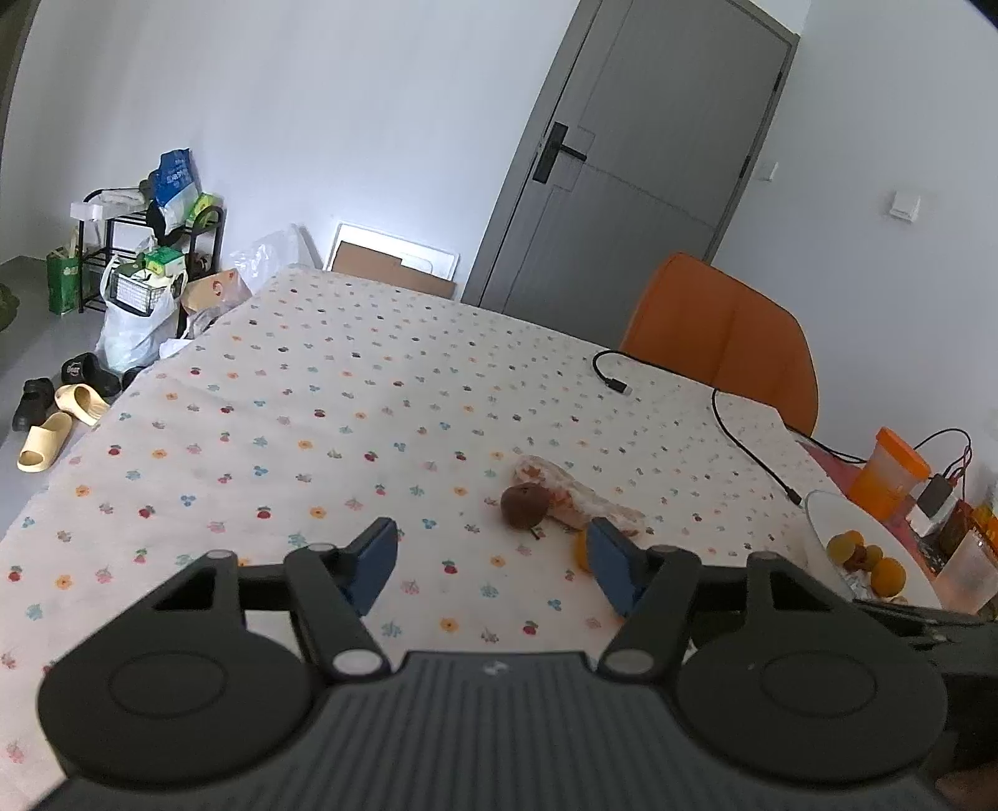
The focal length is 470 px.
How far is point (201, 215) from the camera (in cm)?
127.4
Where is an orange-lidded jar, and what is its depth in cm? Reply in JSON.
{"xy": [881, 494], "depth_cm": 44.9}
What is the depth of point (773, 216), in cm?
134.1
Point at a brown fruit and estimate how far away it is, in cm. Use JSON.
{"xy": [524, 502], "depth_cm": 23.9}
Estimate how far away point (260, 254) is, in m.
1.331
